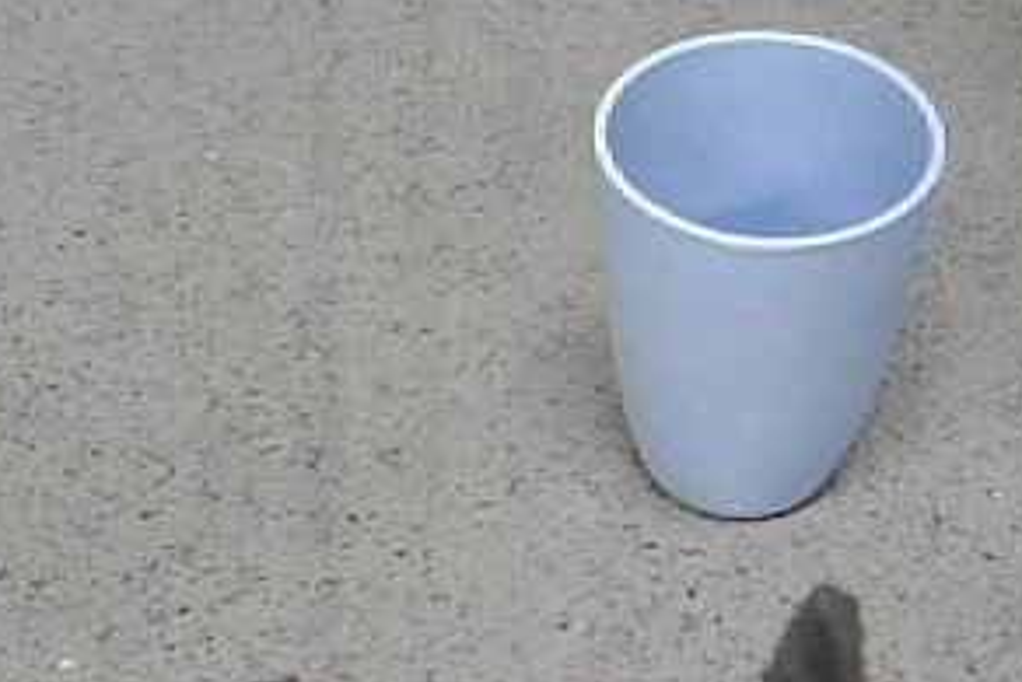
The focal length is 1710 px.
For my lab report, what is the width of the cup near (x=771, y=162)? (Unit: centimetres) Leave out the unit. 6.8
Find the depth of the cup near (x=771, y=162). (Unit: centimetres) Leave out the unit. 42.9
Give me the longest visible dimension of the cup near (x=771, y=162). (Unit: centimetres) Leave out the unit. 11.8
